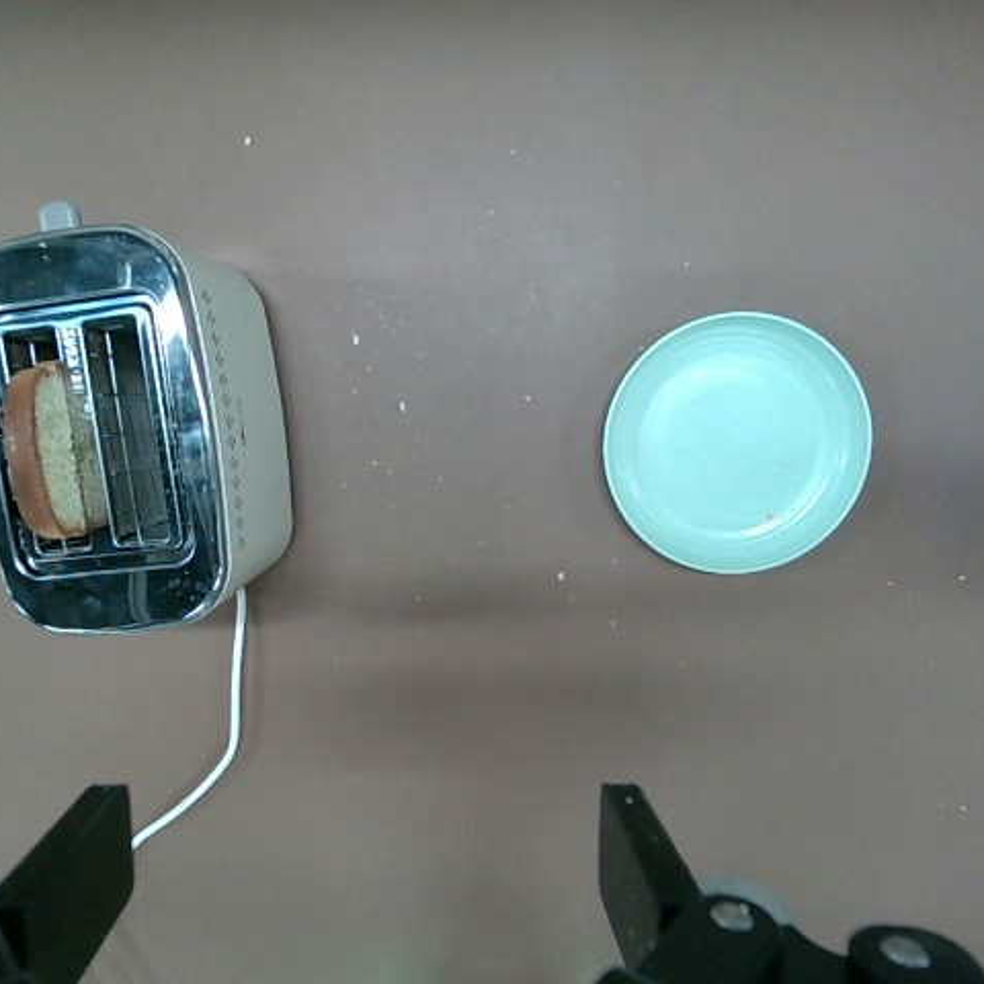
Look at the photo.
the toaster at [158, 337] distance from viewpoint ... 0.47 m
fingers-to-toaster at [158, 337] vertical offset, tool frame ... up: 0.13 m
delta to the bread slice at [50, 441] (gripper frame) ... left: 0.20 m / up: 0.07 m / forward: 0.29 m
the toaster at [158, 337] lateral position vs fingertips ... left: 0.14 m
